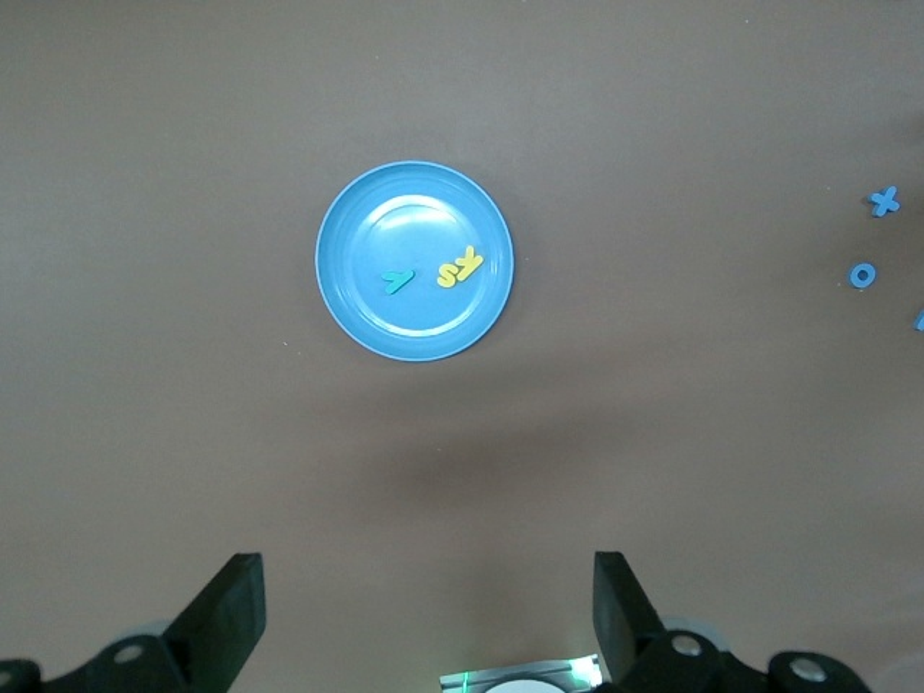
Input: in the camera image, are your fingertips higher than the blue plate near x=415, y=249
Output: no
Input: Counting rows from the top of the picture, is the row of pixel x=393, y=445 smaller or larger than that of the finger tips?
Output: smaller
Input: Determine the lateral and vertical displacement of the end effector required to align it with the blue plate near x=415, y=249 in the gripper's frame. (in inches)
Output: left 1.7; up 5.2
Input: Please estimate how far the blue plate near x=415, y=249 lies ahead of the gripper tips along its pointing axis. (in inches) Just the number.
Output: 16.5
